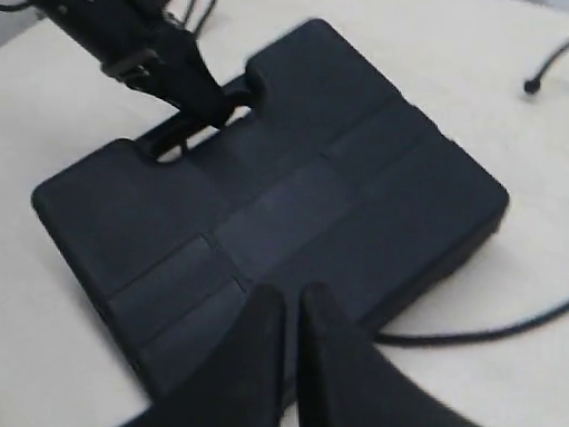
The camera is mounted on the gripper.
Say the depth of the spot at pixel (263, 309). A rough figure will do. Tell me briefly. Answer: 0.11 m from the camera.
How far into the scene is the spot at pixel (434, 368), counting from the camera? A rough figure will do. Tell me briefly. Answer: Somewhere near 0.38 m.
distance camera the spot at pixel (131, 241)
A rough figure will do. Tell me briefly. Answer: Roughly 0.35 m.
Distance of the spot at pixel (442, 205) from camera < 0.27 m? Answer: No
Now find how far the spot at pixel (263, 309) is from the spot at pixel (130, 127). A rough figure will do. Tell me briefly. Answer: approx 0.50 m
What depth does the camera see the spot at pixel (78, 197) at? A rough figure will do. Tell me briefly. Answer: Close to 0.36 m.
